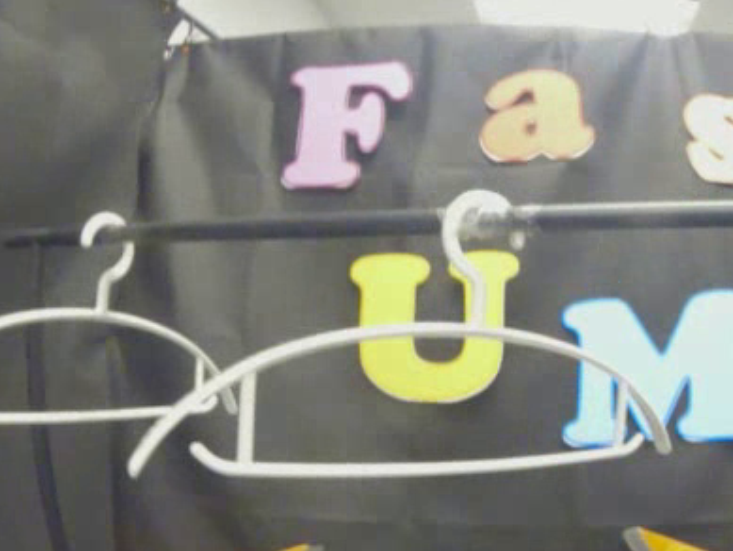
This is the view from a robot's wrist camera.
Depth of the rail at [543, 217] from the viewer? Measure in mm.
362 mm.
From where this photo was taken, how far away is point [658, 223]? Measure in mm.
341 mm.
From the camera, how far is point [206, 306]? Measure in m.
1.199 m.
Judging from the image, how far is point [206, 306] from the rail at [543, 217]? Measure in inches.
37.5 in.
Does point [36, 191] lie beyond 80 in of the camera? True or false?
False.
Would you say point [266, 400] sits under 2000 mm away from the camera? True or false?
True.
